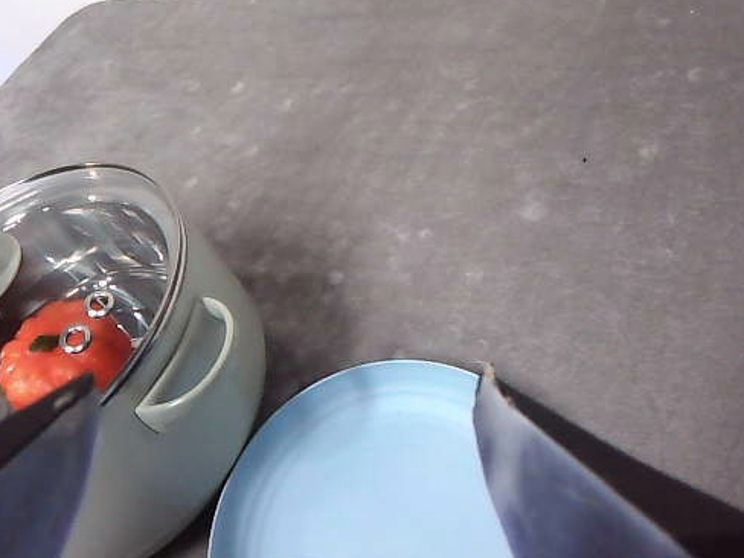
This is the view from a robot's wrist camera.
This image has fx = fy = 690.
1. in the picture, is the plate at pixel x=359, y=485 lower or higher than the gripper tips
lower
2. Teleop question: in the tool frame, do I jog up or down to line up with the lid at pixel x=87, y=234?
down
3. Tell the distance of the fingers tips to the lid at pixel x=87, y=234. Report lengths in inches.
15.2 in
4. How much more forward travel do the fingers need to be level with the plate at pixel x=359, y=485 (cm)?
21.1 cm
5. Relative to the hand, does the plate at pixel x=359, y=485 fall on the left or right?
right
